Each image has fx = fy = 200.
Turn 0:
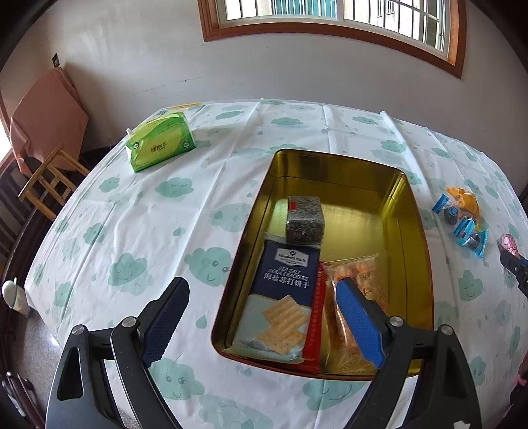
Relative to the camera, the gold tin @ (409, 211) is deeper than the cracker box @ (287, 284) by 2.8cm.
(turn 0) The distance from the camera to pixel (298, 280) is 16.5cm.
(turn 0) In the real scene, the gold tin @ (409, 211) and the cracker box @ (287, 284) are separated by 16.6cm, point to point.
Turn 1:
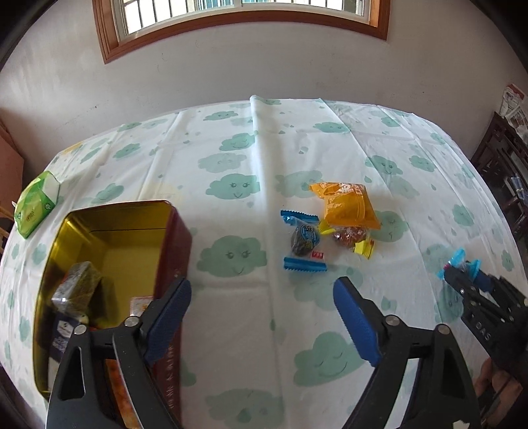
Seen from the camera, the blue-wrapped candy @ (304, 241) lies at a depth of 17.3cm.
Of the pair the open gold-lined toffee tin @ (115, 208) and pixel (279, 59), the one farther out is pixel (279, 59).
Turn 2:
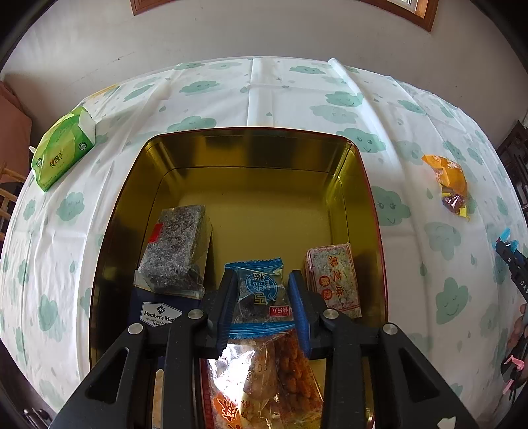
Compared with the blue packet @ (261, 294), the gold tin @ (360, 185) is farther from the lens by 2.5cm.
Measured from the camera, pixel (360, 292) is 12.3cm away.
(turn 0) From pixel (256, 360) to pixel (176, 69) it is 149.2cm.
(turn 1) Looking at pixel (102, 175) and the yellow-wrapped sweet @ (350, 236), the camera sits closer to the yellow-wrapped sweet @ (350, 236).
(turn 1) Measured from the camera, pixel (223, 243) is 19.8cm away.
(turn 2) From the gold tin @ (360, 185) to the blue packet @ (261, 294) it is 9.9cm.
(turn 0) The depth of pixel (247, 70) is 92.6cm.
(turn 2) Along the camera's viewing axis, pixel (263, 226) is 16.5cm out.
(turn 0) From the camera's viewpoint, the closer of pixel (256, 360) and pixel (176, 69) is pixel (256, 360).
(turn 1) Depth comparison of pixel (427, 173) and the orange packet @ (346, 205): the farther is pixel (427, 173).
